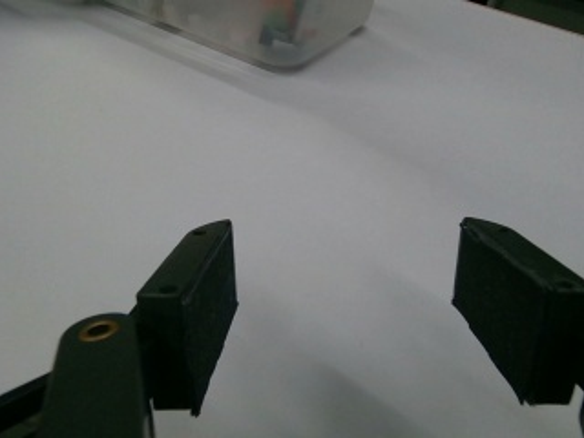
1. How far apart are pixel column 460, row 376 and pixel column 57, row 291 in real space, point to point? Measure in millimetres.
I get 148 mm.
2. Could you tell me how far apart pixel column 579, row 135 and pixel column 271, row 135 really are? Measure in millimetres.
roughly 198 mm
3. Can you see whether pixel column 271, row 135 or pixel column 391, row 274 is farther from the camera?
Pixel column 271, row 135 is farther.
